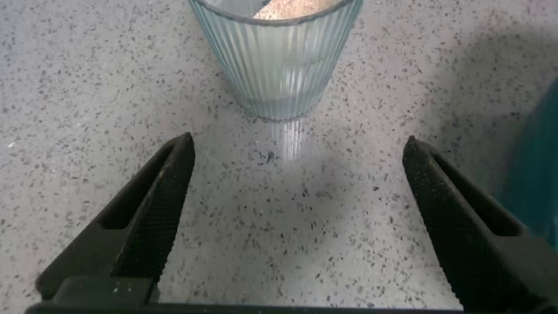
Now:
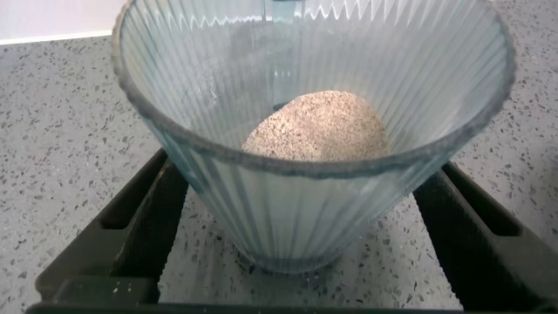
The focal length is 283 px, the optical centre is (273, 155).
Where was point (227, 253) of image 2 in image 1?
[237, 113]
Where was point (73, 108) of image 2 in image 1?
[100, 13]
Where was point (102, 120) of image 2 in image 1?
[127, 23]
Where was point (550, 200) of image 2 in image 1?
[466, 67]
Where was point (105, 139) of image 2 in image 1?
[133, 38]
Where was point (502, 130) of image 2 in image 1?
[447, 14]
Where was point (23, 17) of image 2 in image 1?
out of view
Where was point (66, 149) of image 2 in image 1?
[106, 48]
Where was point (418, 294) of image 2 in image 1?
[362, 129]
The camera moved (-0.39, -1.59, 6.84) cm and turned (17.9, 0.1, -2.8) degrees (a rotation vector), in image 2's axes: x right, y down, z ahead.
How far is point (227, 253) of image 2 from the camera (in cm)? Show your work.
Match in image 1: (237, 113)
Lens distortion: small
With the camera's turn undone = (237, 113) rotated by (-17.9, -0.1, 2.8) degrees = (236, 200)
Disparity in y = 200 - 253 = -53 px
Pixels from centre = 200 - 155 = 45 px
Depth = (focal length × move down - pixels from centre × move ahead) / disparity = (283 × (-1.59) - 45 × 6.84) / (-53) = (-449.97 - 307.8) / (-53) = -757.77 / (-53) = 14.3 cm
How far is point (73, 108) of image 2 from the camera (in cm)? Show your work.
Match in image 1: (100, 13)
Lens distortion: small
With the camera's turn undone = (100, 13) rotated by (-17.9, -0.1, 2.8) degrees = (121, 104)
Disparity in x = 121 - 73 = 48 px
Pixels from centre = 121 - 273 = -152 px
Depth = (focal length × move right - pixels from centre × move ahead) / disparity = (283 × (-0.39) - (-152) × 6.84) / 48 = (-110.37 - (-1039.68)) / 48 = 929.31 / 48 = 19.4 cm
